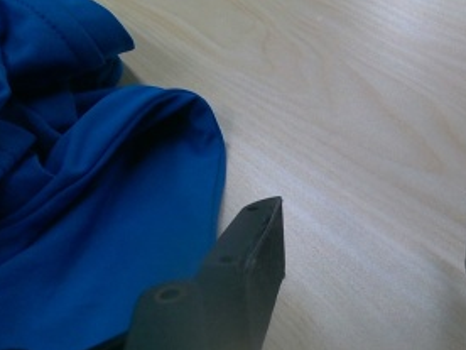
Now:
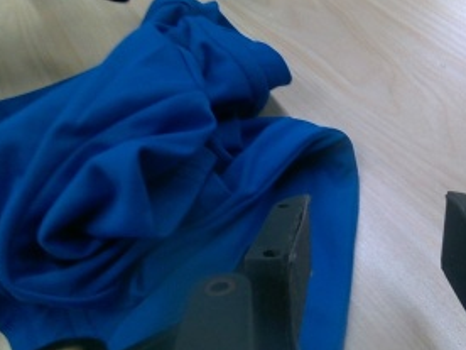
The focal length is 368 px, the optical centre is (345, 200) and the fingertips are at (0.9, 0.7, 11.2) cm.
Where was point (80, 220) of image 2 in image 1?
out of view
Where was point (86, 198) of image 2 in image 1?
out of view
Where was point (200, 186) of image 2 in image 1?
[3, 171]
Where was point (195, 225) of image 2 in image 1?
[7, 219]
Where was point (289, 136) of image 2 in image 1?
[129, 103]
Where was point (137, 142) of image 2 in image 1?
out of view
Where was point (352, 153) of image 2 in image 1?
[211, 116]
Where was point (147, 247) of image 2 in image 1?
out of view
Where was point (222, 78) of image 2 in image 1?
[25, 40]
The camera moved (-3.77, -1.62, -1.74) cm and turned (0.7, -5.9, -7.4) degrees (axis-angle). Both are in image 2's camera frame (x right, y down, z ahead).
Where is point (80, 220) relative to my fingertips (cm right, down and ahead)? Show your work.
In image 1: out of view, so can't triangulate
Depth ≈ 12.6 cm
Right of the camera = (x - centre x) * depth / focal length = (80 - 345) * 12.6 / 368 = -9.1 cm
Down from the camera = (y - centre y) * depth / focal length = (220 - 200) * 12.6 / 368 = 0.7 cm
Offset = (right, down, depth) - fingertips = (-9.1, 0.7, 12.6) - (0.9, 0.7, 11.2) = (-10.0, 0.0, 1.4) cm
Would closing now pinch that exact spot? no
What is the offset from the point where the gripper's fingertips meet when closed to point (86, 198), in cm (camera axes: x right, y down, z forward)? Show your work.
In image 1: out of view, so can't triangulate
Depth ≈ 12.3 cm
Right of the camera = (x - centre x) * depth / focal length = (86 - 345) * 12.3 / 368 = -8.7 cm
Down from the camera = (y - centre y) * depth / focal length = (198 - 200) * 12.3 / 368 = -0.1 cm
Offset = (right, down, depth) - fingertips = (-8.7, -0.1, 12.3) - (0.9, 0.7, 11.2) = (-9.6, -0.8, 1.1) cm
Would closing now pinch that exact spot? no
